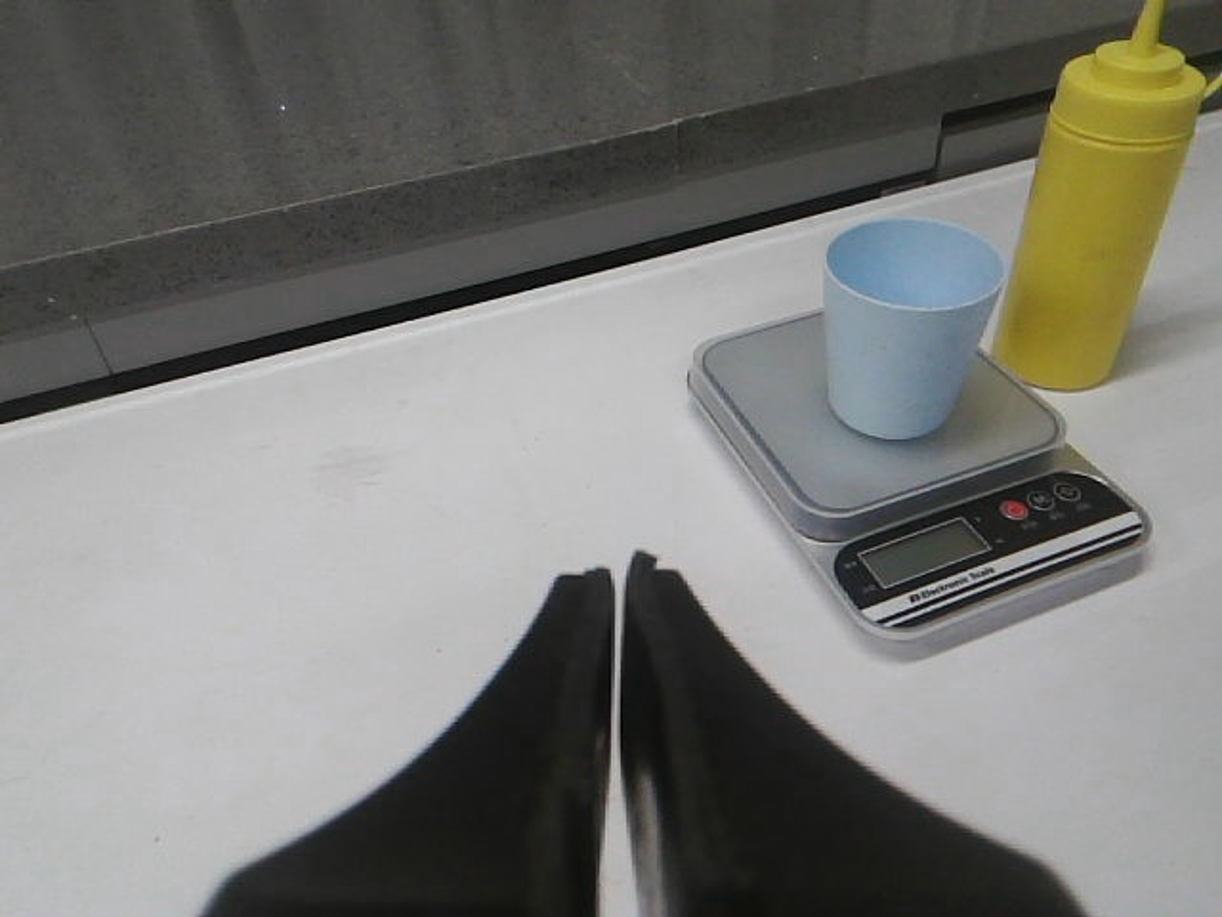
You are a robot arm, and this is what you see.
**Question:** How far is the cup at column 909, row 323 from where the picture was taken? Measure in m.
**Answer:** I'd say 0.387m.

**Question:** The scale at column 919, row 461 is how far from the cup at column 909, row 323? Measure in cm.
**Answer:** I get 7.8cm.

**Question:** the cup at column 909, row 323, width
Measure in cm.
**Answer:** The cup at column 909, row 323: about 6.6cm.

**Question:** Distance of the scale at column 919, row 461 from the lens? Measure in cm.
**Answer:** Estimated at 43.5cm.

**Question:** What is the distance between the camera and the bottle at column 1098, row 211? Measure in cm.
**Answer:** The camera is 44.1cm from the bottle at column 1098, row 211.

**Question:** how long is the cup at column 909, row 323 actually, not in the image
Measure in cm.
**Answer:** Roughly 10.1cm.

